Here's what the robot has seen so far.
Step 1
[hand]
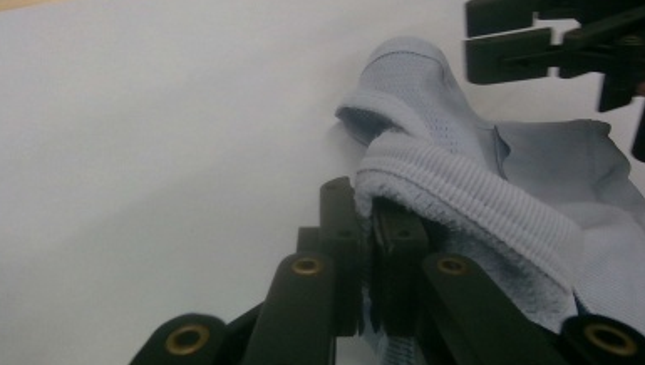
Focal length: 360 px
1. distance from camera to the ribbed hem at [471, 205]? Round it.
9 centimetres
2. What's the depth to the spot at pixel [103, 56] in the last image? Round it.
24 centimetres
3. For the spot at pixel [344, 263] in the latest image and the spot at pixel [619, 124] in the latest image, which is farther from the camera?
The spot at pixel [619, 124] in the latest image
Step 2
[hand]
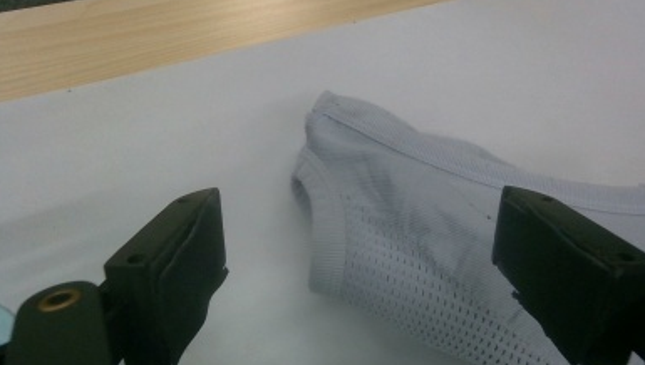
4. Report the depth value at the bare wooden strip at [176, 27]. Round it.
29 centimetres
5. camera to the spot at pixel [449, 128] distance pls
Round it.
25 centimetres
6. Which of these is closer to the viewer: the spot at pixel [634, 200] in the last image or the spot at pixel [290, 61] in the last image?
The spot at pixel [634, 200] in the last image
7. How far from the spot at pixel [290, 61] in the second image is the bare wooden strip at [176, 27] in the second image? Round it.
10 centimetres
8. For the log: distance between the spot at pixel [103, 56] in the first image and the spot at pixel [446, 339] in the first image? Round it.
27 centimetres
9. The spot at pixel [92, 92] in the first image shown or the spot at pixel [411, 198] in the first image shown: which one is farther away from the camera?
The spot at pixel [92, 92] in the first image shown
